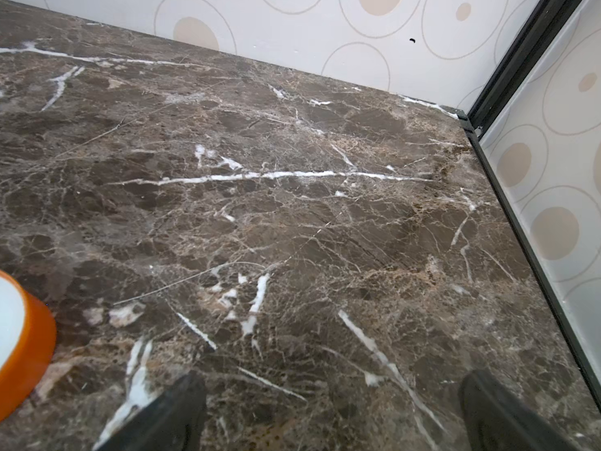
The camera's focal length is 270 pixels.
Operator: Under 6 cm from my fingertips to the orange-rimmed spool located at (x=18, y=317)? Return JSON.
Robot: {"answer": false}
